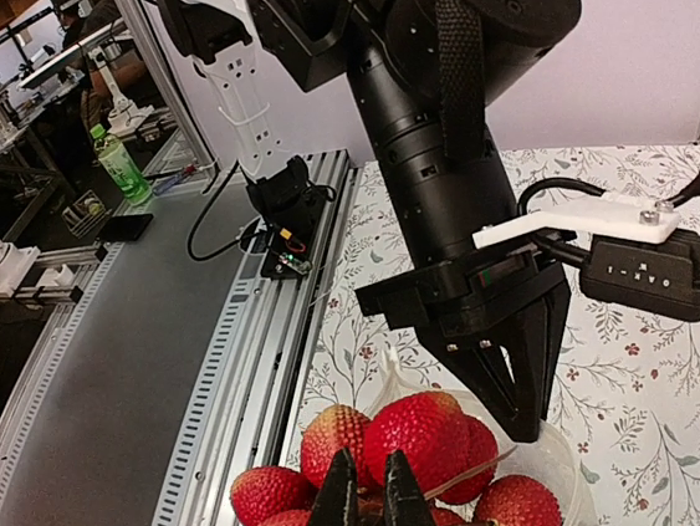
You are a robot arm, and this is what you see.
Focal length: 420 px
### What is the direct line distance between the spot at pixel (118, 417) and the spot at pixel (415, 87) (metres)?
0.59

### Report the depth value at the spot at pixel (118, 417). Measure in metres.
0.52

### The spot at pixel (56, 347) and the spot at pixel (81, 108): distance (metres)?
3.30

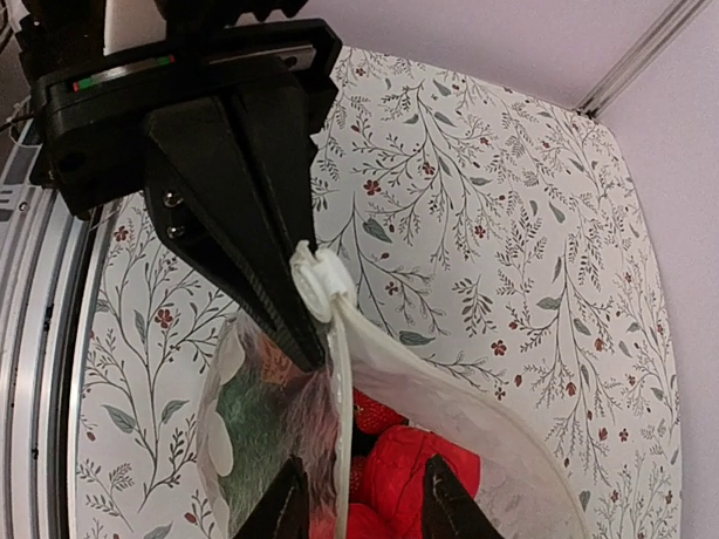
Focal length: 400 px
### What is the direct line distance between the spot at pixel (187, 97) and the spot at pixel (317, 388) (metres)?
0.09

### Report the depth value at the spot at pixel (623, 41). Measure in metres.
0.49

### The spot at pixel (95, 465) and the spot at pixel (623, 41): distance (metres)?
0.88

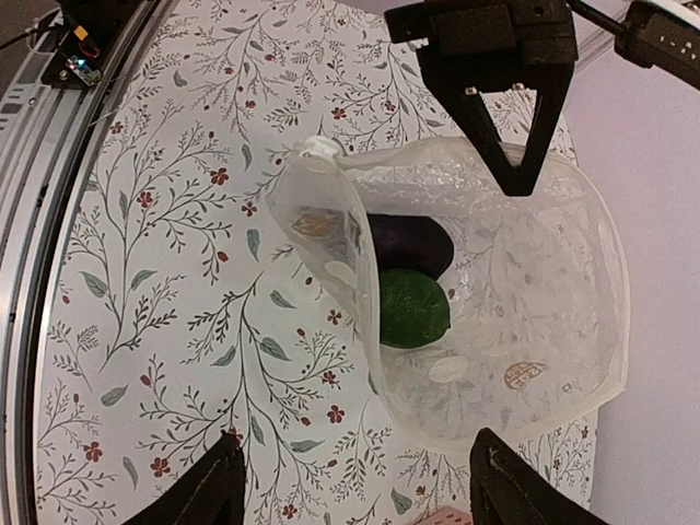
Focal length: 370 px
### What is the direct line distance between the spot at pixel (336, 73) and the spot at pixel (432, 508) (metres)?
0.52

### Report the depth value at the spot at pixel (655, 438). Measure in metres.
0.36

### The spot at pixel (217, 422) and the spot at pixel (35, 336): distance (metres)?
0.19

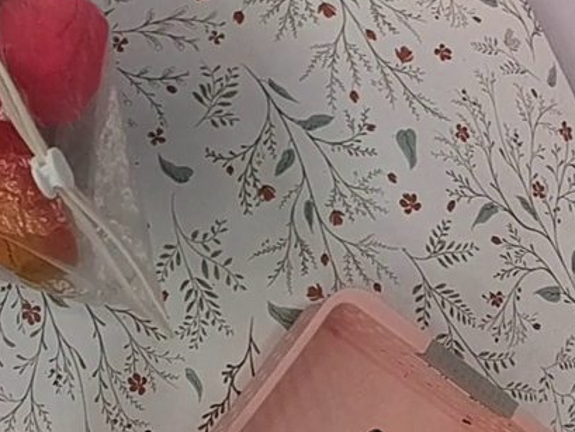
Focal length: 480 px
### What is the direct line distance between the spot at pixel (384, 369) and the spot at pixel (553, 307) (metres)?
0.17

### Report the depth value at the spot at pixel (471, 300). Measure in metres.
0.36

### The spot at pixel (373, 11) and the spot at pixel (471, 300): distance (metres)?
0.25

